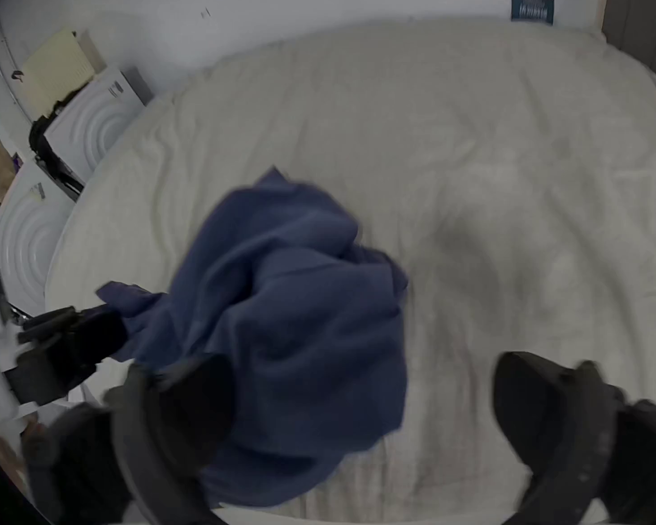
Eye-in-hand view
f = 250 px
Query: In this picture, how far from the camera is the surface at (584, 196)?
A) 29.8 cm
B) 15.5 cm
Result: B
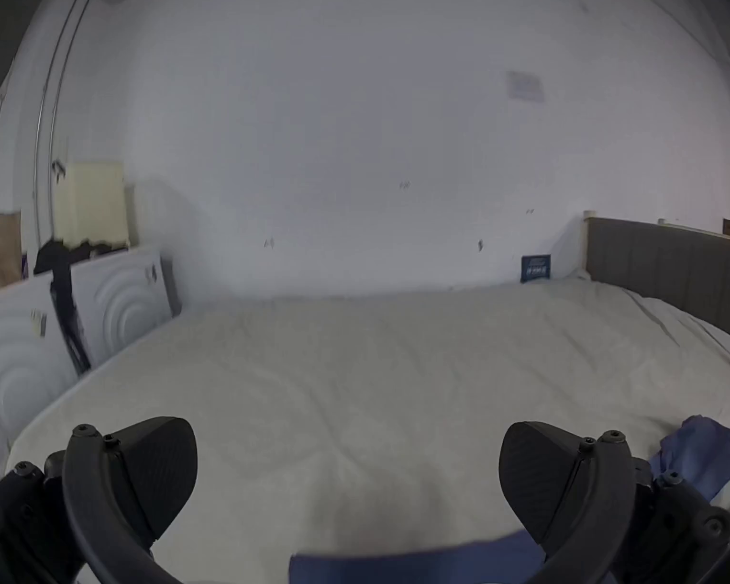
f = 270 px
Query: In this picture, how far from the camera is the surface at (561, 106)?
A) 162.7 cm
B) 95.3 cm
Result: B
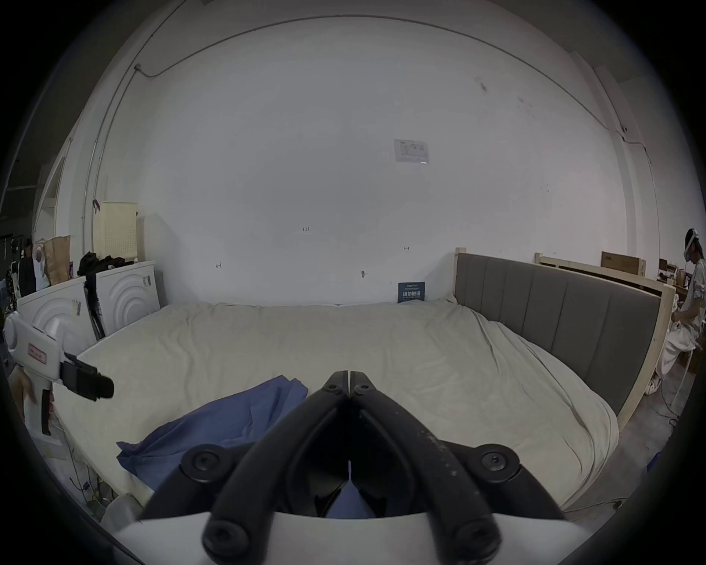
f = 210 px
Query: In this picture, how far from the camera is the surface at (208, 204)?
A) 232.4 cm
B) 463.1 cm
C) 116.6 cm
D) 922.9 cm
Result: C
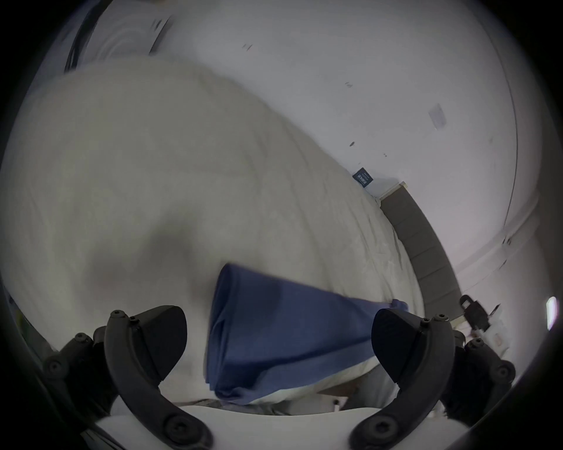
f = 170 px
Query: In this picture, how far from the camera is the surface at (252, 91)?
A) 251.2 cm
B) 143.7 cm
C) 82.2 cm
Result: C
